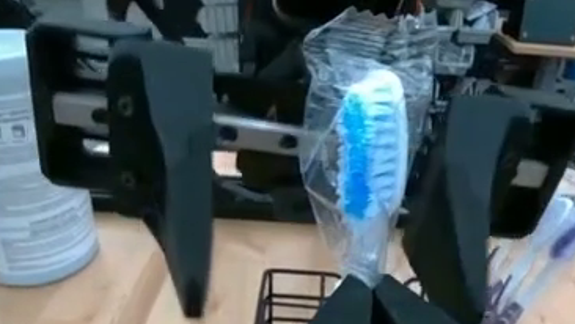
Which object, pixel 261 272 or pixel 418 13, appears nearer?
pixel 418 13

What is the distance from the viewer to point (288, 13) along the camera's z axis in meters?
0.17

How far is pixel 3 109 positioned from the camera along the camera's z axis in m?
0.41

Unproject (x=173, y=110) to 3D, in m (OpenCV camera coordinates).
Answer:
(-0.030, -0.013, 0.137)

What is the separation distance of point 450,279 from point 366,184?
0.03m

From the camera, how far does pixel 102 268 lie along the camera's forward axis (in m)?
0.50

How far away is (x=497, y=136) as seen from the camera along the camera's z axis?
0.489 ft

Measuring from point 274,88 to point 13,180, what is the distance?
13.45 inches

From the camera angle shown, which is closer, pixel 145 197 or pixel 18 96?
pixel 145 197

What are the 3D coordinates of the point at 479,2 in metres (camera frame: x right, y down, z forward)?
(0.740, -0.607, 1.950)

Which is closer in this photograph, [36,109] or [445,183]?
[445,183]

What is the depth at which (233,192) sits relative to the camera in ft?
1.91

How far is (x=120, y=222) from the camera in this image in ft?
1.90

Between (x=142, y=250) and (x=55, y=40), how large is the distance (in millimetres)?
399

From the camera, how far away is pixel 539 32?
1953mm

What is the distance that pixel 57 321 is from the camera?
433 mm

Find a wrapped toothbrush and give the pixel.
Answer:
[354,173]

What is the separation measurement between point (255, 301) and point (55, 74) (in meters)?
0.34
